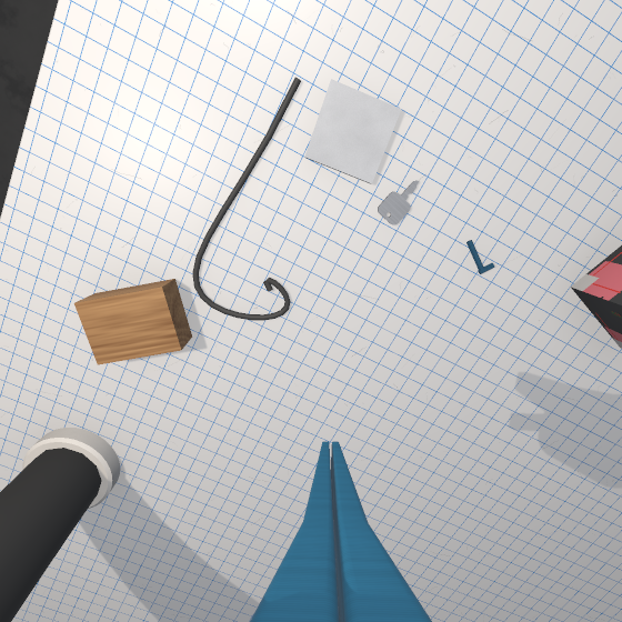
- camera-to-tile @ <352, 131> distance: 30.3 cm
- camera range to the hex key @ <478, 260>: 33.8 cm
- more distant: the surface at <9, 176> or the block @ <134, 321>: the surface at <9, 176>
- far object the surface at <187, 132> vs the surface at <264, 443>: the surface at <264, 443>
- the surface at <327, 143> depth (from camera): 30.6 cm
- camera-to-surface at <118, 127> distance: 30.9 cm
